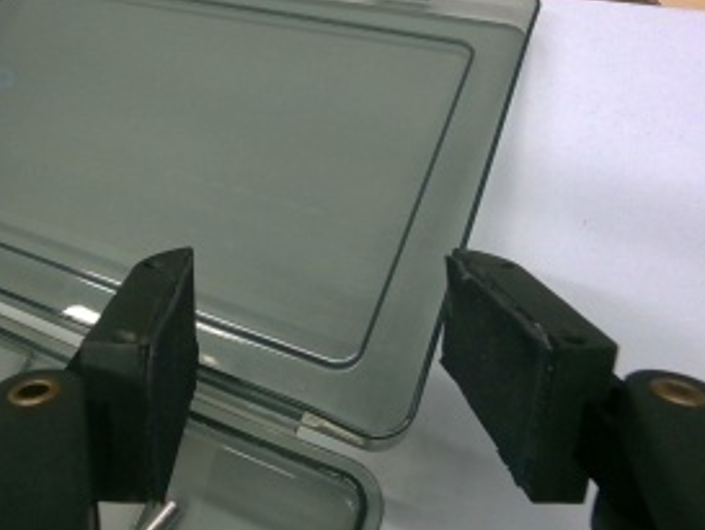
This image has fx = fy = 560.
- Which lies at a shorter distance from the camera: the spot at (566, 223) or the small metal screw at (153, 523)?
- The small metal screw at (153, 523).
- Range to the spot at (52, 195)? Round it. Say it as you would aloud.
- Fifteen centimetres.
- Tell me the distance from the viewpoint to the spot at (615, 135). Round it. Say it as you would aloud.
- Sixteen centimetres.
- I need to know: is the spot at (453, 257) nearer the camera than the spot at (404, 471) is? Return a boolean.
- True
